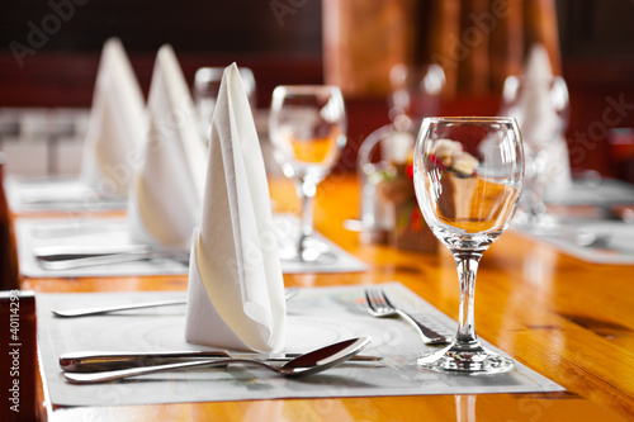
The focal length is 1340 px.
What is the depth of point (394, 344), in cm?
88.7
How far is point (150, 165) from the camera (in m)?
1.27
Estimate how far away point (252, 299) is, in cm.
86.3
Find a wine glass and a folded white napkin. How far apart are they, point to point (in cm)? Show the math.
Wine glass: at (467, 214), depth ≈ 83.7 cm
Folded white napkin: at (236, 238), depth ≈ 88.4 cm
Difference in the image plane ≈ 14.8 cm
Depth difference = 88.4 − 83.7 = 4.7 cm
Total distance = √(difference in the image plane² + depth difference²) = √(14.8² + 4.7²) = 15.5 cm
